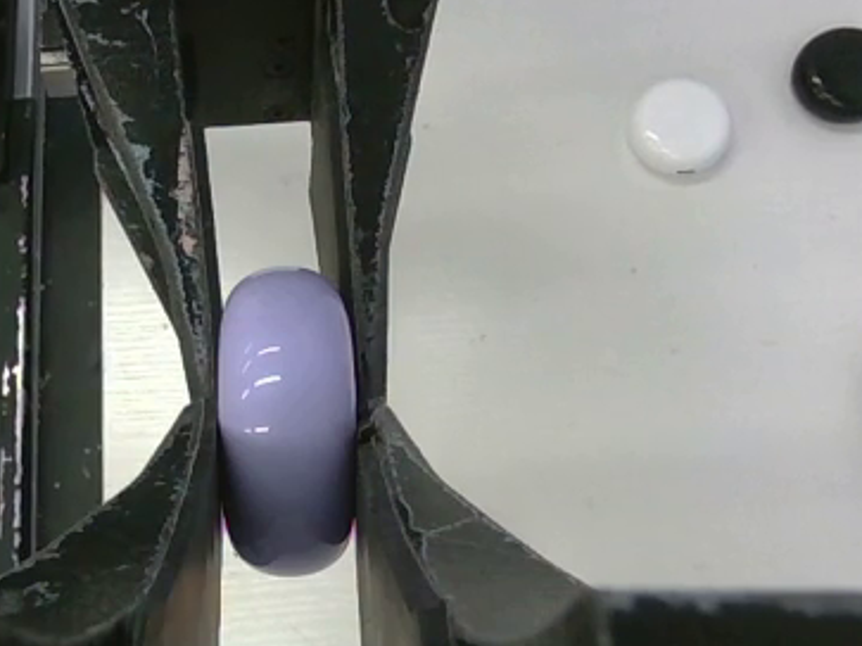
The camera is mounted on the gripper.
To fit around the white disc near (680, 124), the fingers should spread 47 mm.
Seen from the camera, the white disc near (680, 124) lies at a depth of 455 mm.
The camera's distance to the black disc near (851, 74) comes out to 451 mm.
